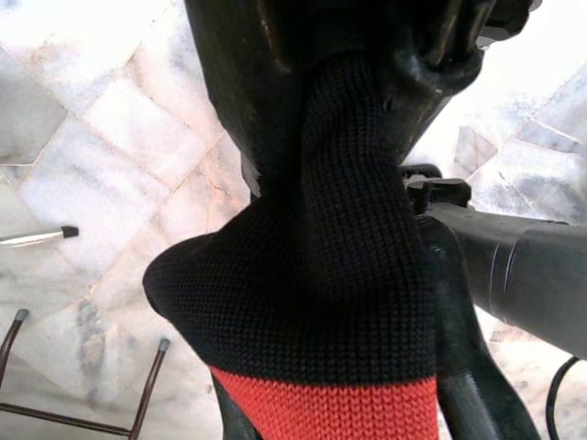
Input: Of point (x=168, y=308) and point (x=462, y=171), which is a longer way from the camera? Answer in a sentence.
Output: That would be point (x=462, y=171).
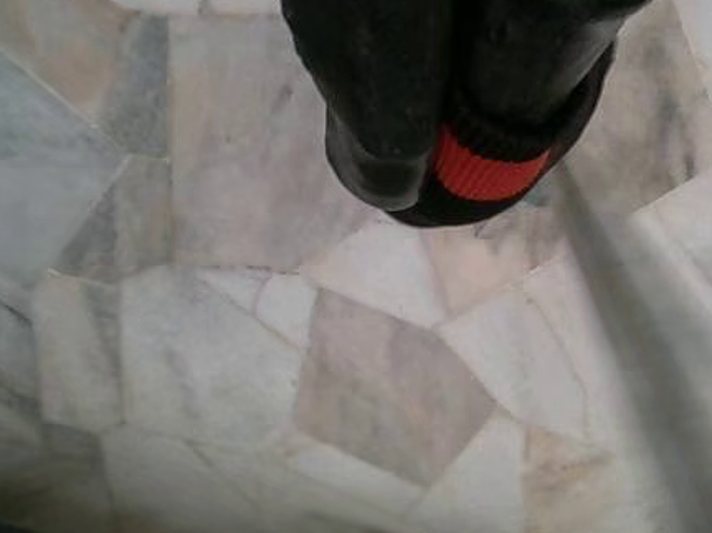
Input: Of point (x=706, y=99) and point (x=417, y=520), which is a longer way from the camera? Answer in a sentence.
Output: That would be point (x=417, y=520).
